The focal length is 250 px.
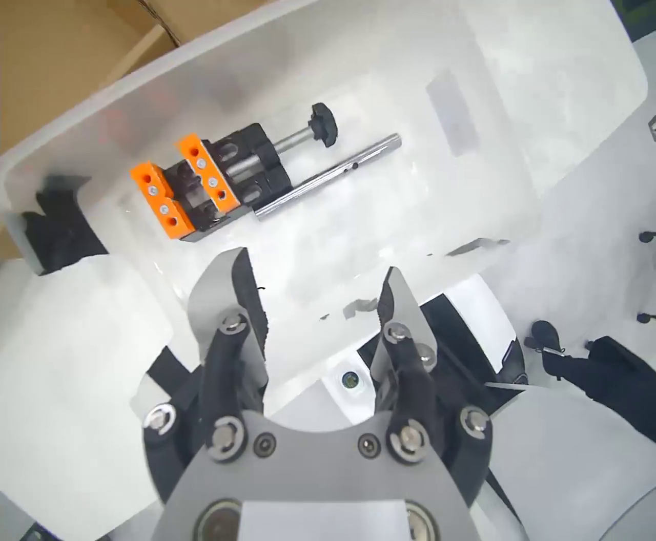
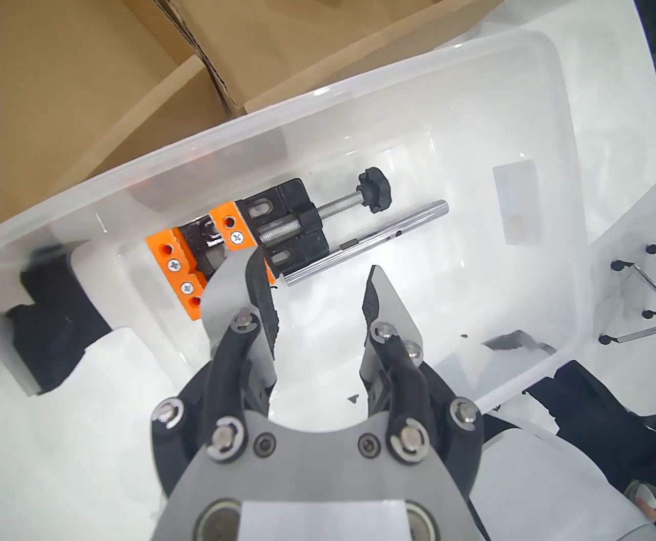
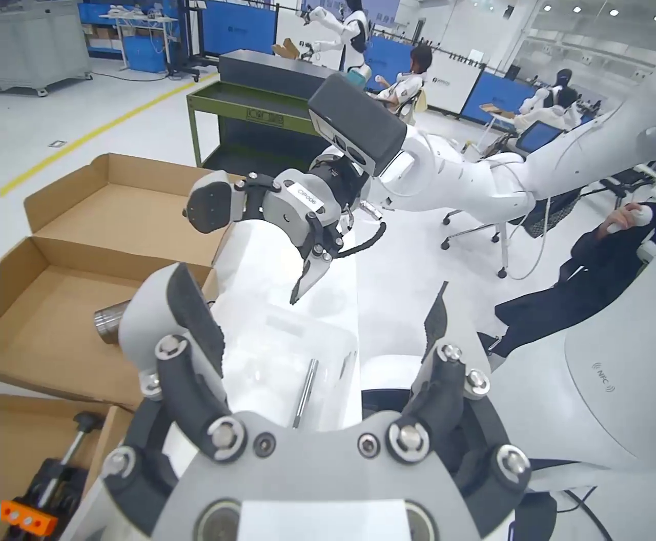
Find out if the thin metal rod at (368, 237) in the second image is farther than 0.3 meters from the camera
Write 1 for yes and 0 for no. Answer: 0
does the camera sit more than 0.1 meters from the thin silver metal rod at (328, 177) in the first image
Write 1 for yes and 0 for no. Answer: 1
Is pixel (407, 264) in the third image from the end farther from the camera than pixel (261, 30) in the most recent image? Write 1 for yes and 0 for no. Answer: 0
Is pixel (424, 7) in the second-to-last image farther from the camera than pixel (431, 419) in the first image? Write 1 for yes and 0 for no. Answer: 1
